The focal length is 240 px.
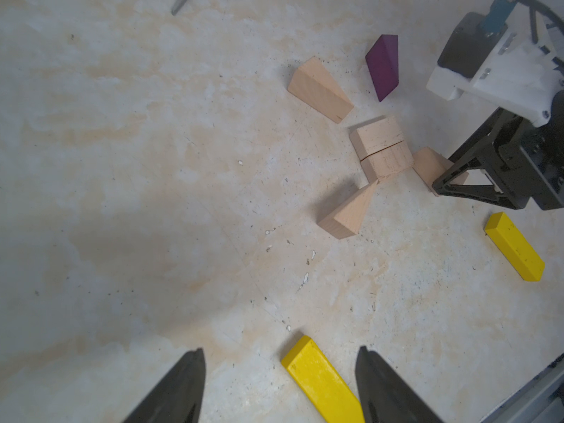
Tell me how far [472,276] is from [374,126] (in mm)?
199

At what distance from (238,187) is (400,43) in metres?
0.29

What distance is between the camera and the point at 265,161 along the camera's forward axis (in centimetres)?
21.7

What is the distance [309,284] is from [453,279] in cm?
17.8

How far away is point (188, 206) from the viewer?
0.603ft

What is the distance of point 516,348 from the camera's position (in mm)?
287

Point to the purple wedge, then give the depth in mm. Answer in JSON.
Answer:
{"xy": [381, 66], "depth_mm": 272}

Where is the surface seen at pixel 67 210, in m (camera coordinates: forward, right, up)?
(0.154, -0.147, 0.001)

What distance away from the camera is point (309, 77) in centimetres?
22.1

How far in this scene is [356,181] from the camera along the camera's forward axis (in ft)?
0.82

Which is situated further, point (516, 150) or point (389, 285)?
point (389, 285)

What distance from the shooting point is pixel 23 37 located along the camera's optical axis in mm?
165

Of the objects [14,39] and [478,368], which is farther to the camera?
[478,368]

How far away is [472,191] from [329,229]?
0.489ft

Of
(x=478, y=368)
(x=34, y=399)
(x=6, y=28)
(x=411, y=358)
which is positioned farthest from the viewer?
(x=478, y=368)

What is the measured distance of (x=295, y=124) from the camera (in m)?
0.24

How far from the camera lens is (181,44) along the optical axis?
209 mm

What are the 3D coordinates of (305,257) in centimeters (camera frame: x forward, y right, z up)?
(21.2, 2.1, -3.9)
